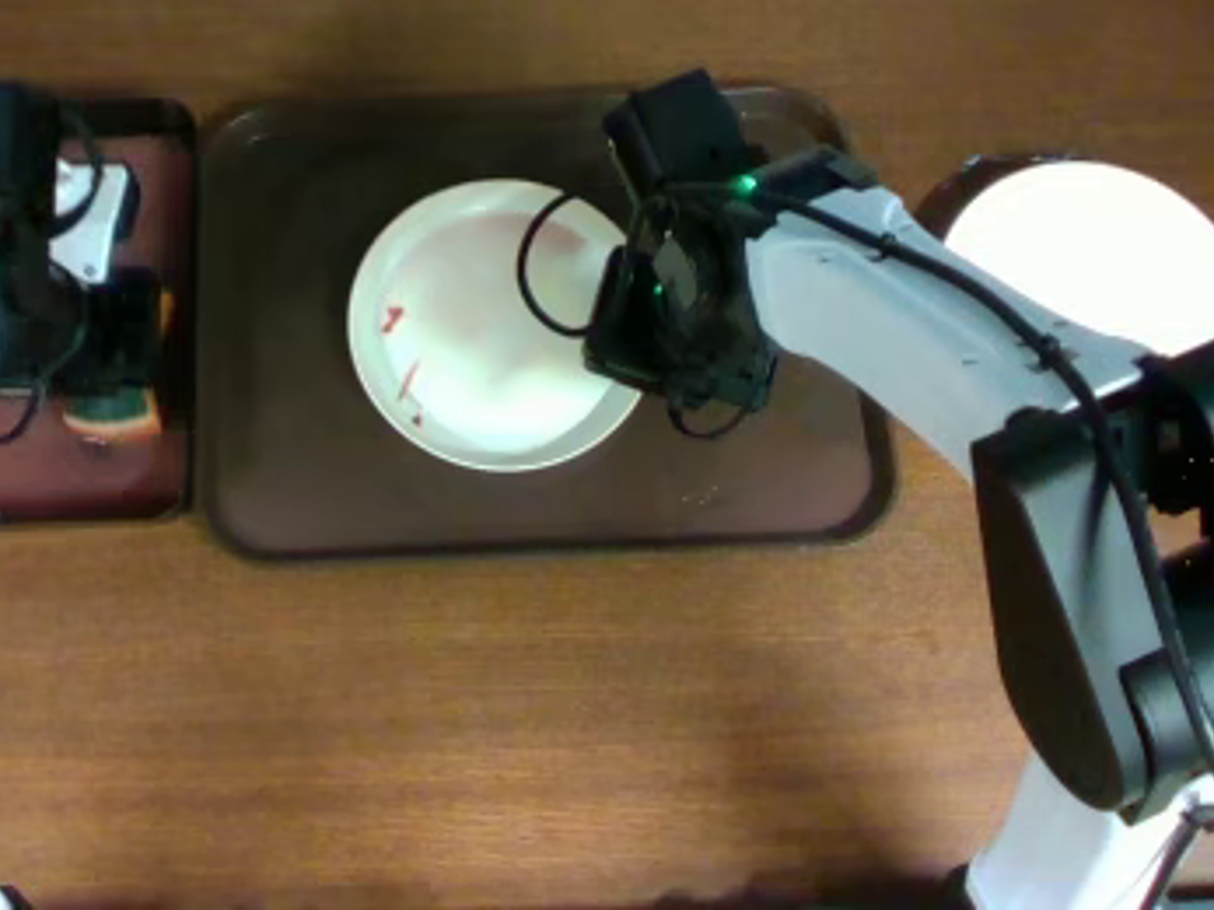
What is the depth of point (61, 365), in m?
0.80
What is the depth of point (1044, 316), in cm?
54.7
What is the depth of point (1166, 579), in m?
0.50
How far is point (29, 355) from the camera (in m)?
0.76
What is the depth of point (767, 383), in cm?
84.3
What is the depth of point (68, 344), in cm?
78.5
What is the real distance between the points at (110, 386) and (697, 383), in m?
0.30
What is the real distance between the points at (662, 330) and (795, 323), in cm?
16.7
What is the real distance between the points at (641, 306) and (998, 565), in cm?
35.9
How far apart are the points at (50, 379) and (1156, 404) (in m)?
0.52
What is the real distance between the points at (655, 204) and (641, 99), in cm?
5.1
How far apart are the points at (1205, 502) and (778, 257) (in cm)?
18.1
